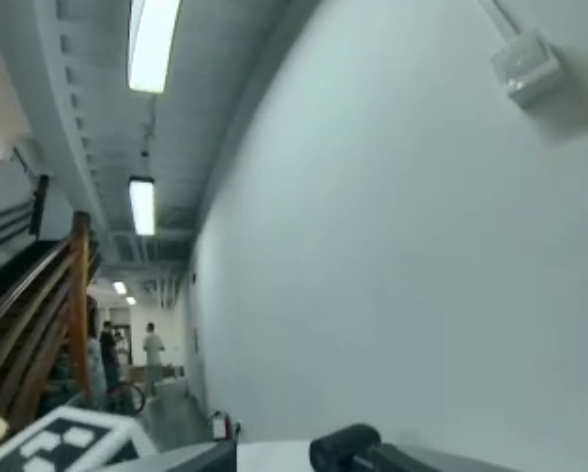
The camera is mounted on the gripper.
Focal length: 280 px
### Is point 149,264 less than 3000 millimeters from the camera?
No.

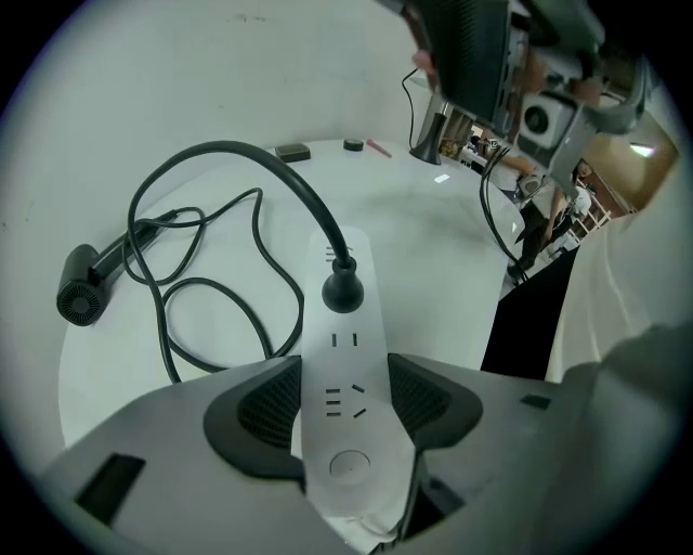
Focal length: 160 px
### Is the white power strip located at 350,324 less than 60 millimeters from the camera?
No.

